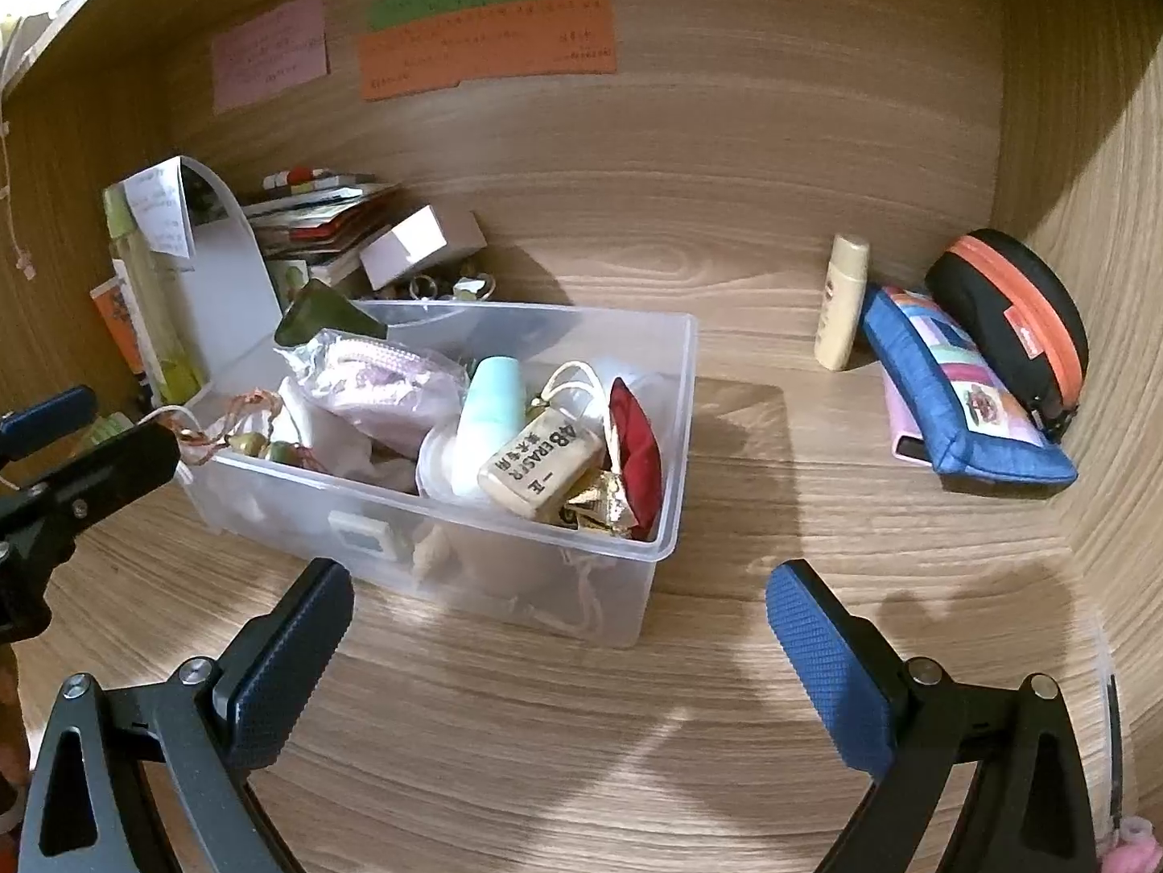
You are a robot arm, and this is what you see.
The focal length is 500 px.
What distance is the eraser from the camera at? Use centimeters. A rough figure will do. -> 16 centimetres.
